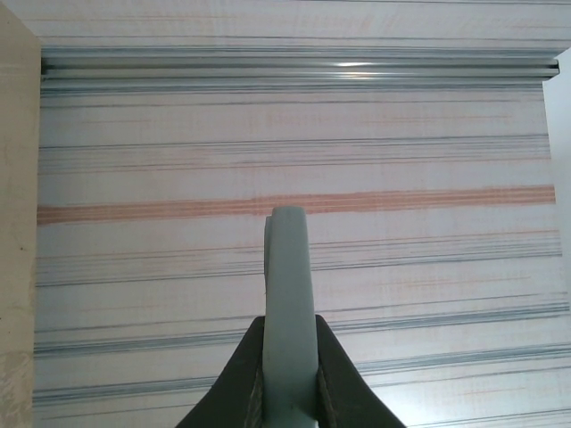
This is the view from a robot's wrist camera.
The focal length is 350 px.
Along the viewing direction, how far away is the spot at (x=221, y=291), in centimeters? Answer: 60.7 centimetres.
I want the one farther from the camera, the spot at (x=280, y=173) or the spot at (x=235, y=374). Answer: The spot at (x=280, y=173).
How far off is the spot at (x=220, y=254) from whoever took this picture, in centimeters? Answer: 61.3 centimetres.
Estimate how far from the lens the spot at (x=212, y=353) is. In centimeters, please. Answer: 59.4 centimetres.
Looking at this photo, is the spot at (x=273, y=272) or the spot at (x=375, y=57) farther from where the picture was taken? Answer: The spot at (x=375, y=57).
